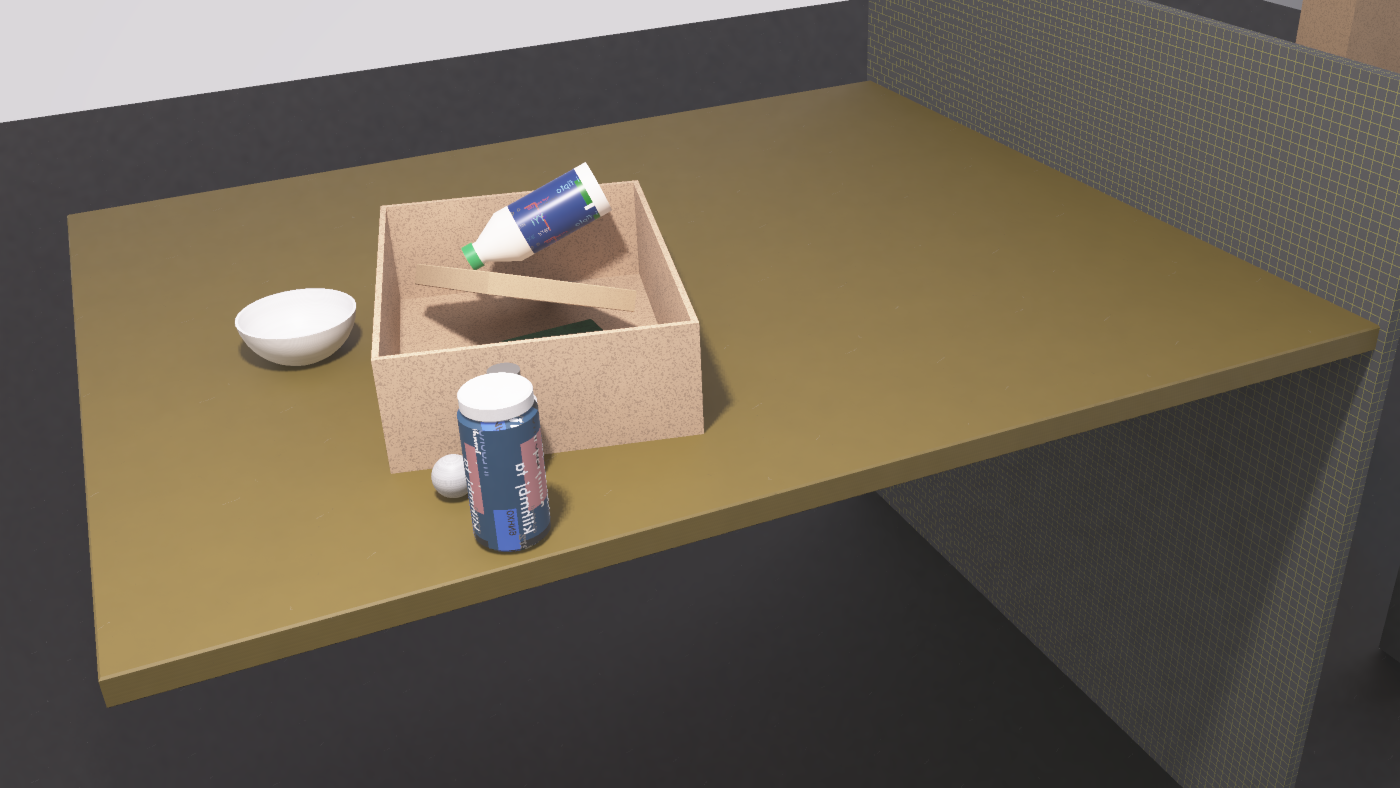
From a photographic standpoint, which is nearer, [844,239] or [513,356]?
[513,356]

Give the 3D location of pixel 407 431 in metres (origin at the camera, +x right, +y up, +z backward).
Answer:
(-0.271, -0.035, -1.263)

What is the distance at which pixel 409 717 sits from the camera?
2.181 m

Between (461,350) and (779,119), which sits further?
(779,119)

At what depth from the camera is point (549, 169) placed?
201.8 centimetres

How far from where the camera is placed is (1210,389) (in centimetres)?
140.2

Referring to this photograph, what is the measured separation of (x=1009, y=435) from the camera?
4.310 ft

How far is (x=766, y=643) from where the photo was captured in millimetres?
2308

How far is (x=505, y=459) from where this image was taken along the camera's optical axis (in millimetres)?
1111

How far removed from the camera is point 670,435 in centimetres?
131.7

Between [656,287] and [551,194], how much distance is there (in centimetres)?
15.8

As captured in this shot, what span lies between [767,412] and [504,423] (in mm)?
341

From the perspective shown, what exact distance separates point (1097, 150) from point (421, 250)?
2.991 feet

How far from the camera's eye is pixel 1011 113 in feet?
6.564

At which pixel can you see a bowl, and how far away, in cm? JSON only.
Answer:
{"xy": [297, 321], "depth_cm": 154.0}

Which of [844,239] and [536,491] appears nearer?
[536,491]

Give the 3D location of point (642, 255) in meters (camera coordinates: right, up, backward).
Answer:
(-0.068, 0.163, -1.602)

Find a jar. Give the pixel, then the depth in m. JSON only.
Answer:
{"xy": [503, 461], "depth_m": 1.111}

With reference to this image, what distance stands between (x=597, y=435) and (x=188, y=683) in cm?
42.6
